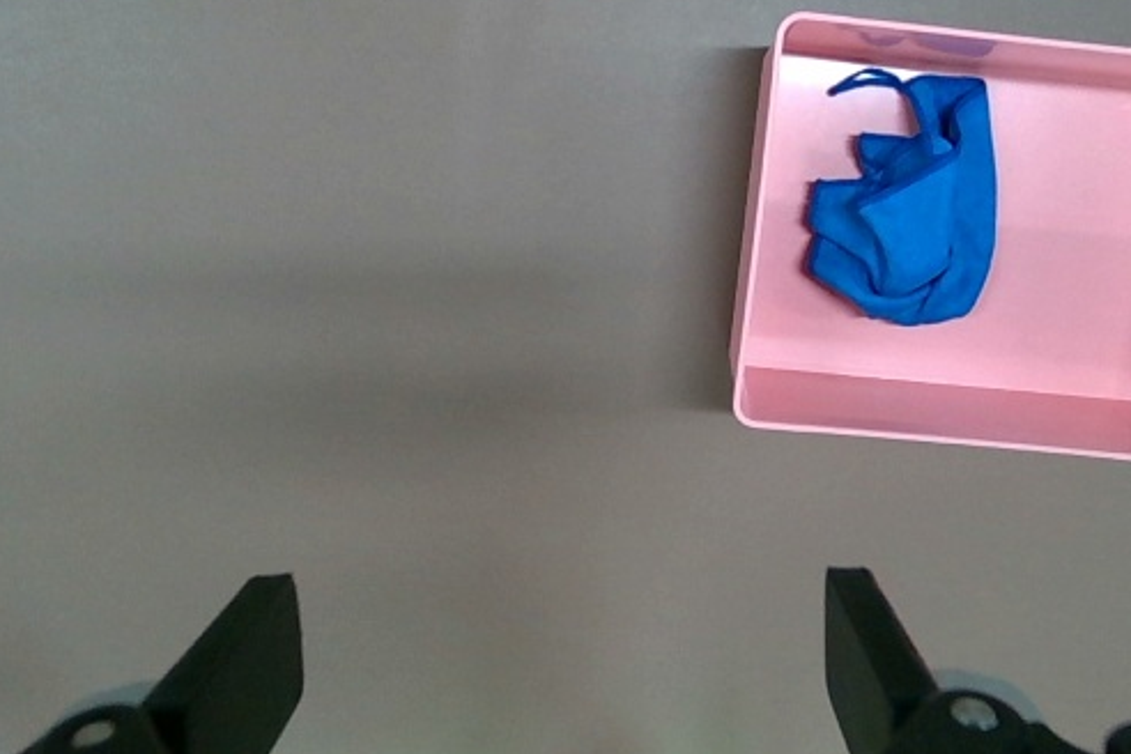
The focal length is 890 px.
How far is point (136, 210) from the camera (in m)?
0.613
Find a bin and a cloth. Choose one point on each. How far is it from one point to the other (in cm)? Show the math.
Bin: pixel (985, 410), depth ≈ 58.8 cm
Cloth: pixel (909, 226), depth ≈ 56.8 cm
Difference across the image ≈ 13.4 cm
Depth difference = 58.8 - 56.8 = 2.0 cm
Distance = √(difference across the image² + depth difference²) = √(13.4² + 2.0²) = 13.5 cm
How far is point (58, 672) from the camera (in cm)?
67.0
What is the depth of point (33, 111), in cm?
60.2
